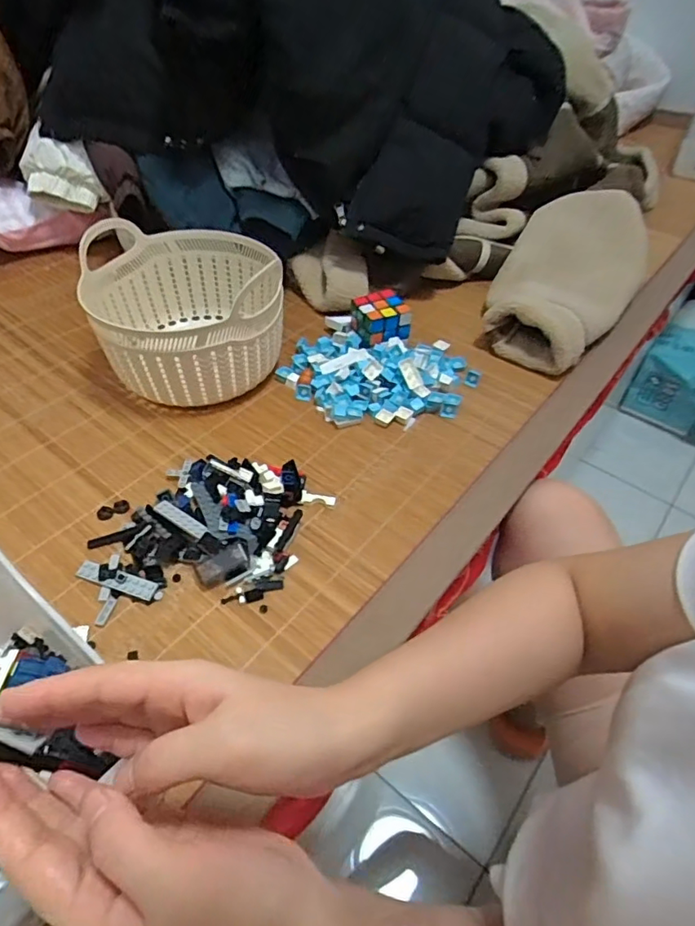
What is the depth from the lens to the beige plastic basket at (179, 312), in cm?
66.4
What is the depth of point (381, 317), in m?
0.691
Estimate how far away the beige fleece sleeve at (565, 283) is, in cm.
79.4
